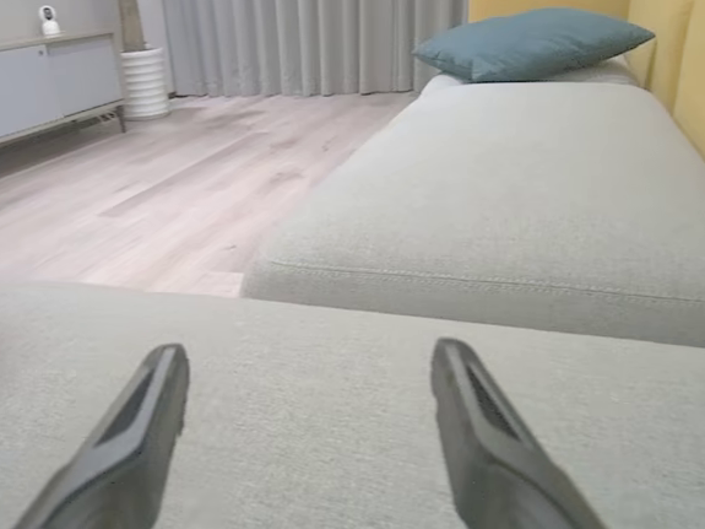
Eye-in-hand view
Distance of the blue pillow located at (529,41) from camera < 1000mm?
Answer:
no
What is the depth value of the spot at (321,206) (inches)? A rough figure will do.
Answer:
about 30in
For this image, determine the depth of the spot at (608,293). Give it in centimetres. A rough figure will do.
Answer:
about 57cm
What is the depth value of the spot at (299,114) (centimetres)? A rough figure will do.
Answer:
about 333cm
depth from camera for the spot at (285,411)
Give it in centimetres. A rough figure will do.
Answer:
about 34cm
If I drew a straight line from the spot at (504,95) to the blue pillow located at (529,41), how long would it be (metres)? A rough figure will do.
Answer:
about 0.34m
